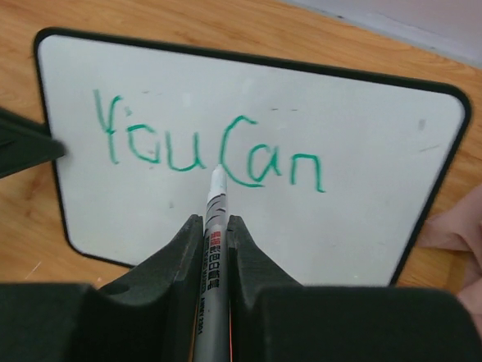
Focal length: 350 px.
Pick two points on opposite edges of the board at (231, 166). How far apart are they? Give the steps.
Physical span ≈ 28.3 cm
Edges: (63, 142), (434, 195)
Span in the image = √((434 − 63)² + (195 − 142)²) = 375 px
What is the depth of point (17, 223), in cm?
38.2
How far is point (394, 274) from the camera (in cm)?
27.2
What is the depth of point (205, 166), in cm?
26.7
